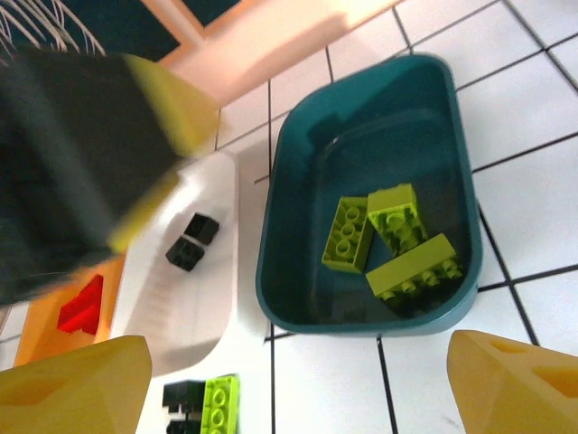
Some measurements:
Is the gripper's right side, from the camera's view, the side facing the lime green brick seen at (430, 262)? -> yes
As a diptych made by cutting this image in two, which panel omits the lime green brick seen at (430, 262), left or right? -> left
